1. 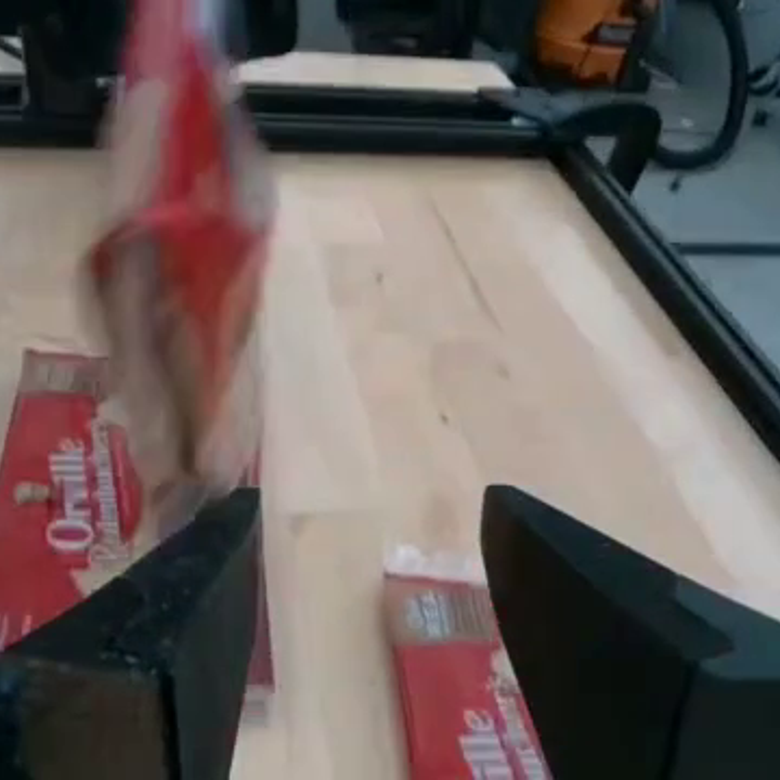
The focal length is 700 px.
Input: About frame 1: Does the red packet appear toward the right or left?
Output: left
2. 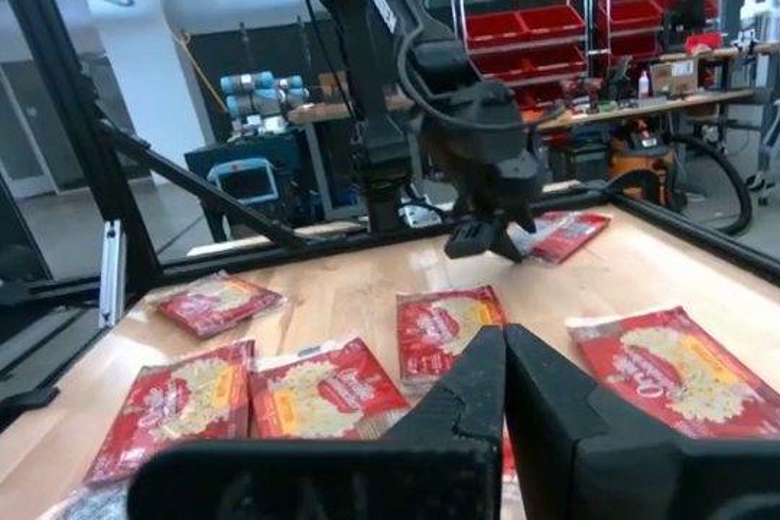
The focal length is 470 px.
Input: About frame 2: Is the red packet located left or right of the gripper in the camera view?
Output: right
